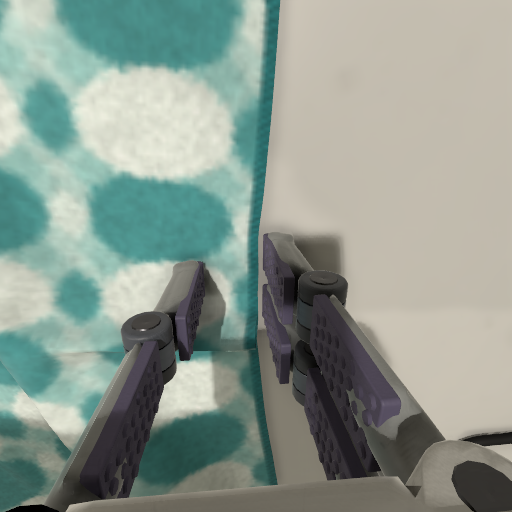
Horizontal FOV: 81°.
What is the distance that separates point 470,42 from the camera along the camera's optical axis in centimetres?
11.5

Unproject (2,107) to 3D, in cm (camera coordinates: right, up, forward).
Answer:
(-9.8, 5.7, 11.6)

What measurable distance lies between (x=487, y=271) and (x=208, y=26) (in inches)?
6.60

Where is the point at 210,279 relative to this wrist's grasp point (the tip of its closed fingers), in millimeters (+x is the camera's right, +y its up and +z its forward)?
(-13, 5, 17)

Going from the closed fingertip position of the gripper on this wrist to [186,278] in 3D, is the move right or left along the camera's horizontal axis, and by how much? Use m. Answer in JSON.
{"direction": "left", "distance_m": 0.019}

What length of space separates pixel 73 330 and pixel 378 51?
17.7 centimetres

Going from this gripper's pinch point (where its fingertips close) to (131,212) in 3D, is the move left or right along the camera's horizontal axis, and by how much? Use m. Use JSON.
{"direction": "left", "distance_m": 0.046}

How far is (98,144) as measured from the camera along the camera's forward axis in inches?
4.80

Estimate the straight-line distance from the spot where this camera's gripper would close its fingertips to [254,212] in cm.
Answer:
3.8

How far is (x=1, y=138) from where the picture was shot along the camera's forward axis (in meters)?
0.120

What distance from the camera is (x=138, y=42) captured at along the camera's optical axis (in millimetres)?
109

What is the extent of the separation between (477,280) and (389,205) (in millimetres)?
65

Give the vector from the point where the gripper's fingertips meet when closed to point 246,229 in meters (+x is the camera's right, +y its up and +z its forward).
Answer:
(0.005, 0.029, 0.007)

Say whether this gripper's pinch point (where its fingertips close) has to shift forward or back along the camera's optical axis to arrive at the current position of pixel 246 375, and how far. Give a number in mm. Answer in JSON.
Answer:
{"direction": "forward", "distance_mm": 38}

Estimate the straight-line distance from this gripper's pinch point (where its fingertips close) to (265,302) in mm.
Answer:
20

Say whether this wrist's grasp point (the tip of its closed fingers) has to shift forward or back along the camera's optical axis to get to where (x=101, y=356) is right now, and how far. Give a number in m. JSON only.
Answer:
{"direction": "forward", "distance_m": 0.022}

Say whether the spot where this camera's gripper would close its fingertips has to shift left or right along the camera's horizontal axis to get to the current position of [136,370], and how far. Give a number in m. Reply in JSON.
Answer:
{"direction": "left", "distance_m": 0.020}

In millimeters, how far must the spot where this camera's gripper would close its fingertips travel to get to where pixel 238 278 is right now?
17

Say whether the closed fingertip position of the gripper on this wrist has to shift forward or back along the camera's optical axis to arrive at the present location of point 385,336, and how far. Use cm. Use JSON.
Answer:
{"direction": "forward", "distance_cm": 3.5}

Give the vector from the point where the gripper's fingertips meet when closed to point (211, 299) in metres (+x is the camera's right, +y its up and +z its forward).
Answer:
(-0.013, -0.005, 0.021)
